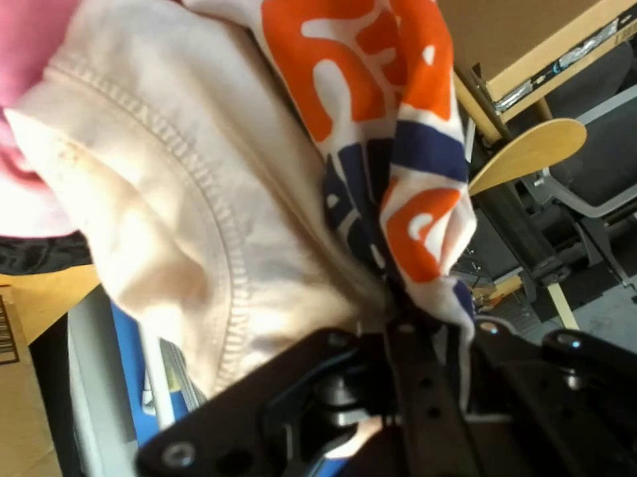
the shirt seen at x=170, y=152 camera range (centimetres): 15.0
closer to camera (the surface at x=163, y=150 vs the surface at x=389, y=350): surface at x=389, y=350
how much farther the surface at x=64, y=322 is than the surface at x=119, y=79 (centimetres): 79.8
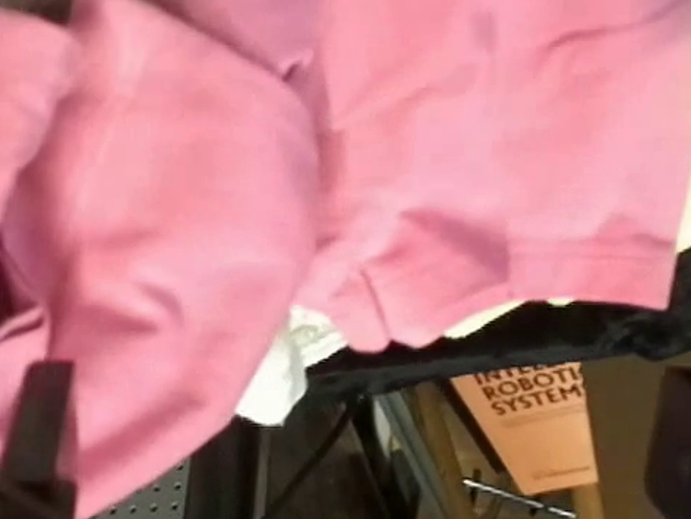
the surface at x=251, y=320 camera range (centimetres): 24.0
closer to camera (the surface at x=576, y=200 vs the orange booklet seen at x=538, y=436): surface at x=576, y=200
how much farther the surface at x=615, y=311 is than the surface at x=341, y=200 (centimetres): 15.9
